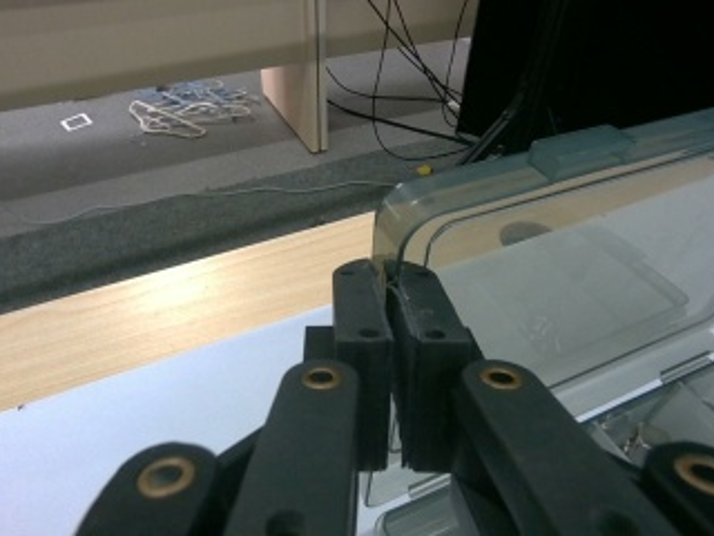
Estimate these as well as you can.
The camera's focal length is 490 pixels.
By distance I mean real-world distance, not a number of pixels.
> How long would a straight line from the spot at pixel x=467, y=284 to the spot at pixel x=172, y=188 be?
1.61 metres
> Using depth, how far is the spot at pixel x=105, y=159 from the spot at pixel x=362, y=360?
1.91 metres
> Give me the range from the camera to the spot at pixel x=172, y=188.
1.59 metres
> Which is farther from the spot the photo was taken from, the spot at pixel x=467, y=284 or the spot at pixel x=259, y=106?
The spot at pixel x=259, y=106
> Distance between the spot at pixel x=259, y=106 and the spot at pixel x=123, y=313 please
1.89 metres
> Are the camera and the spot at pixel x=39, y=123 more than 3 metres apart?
Nope
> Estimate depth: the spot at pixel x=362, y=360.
0.08 metres
